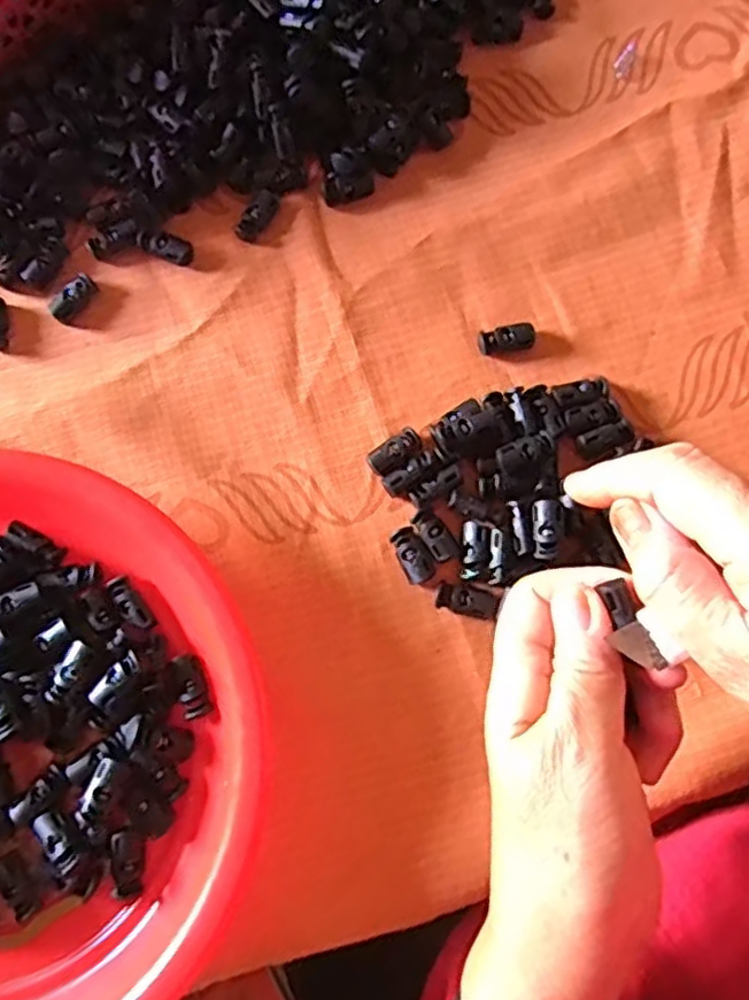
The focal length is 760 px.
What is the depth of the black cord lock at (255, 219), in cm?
39.5
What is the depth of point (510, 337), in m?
0.38
